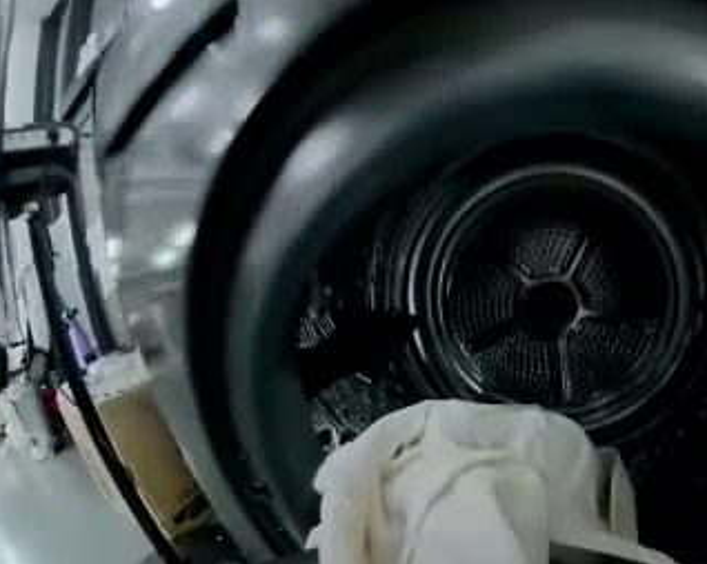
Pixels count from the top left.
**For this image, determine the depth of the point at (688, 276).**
368 mm

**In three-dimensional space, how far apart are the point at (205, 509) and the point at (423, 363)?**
923 mm

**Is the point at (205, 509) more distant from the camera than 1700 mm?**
no

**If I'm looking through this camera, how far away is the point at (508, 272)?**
560 mm

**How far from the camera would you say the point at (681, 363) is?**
370 mm

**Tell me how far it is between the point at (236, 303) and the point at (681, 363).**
622 mm

